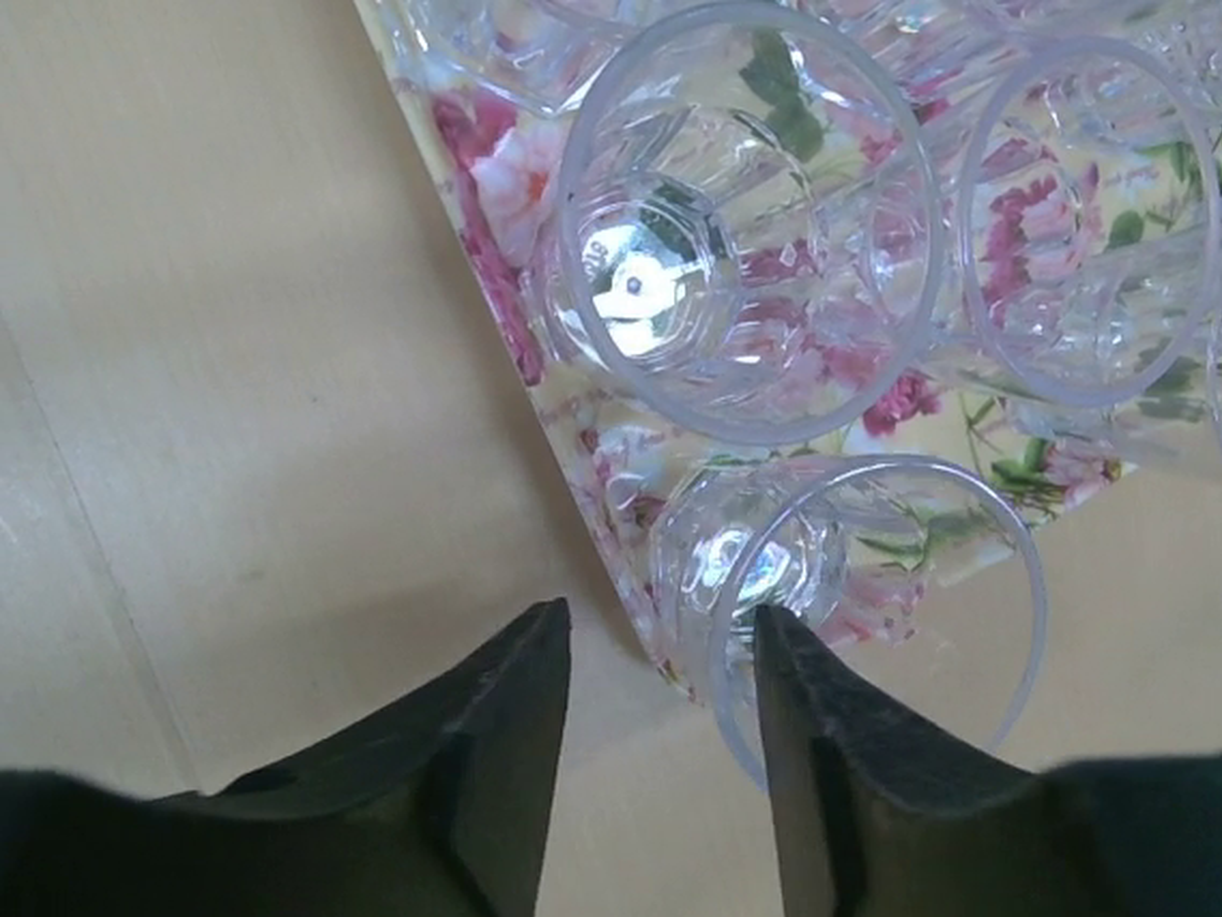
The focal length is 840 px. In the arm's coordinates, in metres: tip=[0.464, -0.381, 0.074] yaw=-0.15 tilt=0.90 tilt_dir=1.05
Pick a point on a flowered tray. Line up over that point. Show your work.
Flowered tray: at (488, 151)
Where the gripper would land: (576, 583)
Gap right in the picture ≈ -0.021 m
Gap up in the picture ≈ 0.093 m
Picture right, in the arm's axes = (cos(yaw), sin(yaw)) = (cos(-0.15), sin(-0.15)) = (0.989, -0.149)
Picture up, in the arm's axes = (-sin(yaw), cos(yaw)) = (0.149, 0.989)
Move = gap right × picture right + gap up × picture up = -0.021 × (0.989, -0.149) + 0.093 × (0.149, 0.989) = (-0.007, 0.095) m
Target = tip + move = (0.464, -0.381) + (-0.007, 0.095) = (0.457, -0.286) m
Distance to move = √((-0.007)² + 0.095²) = 0.095 m
Lined up before moving (within 0.02 m)? 0.095 ≥ 0.02, so no
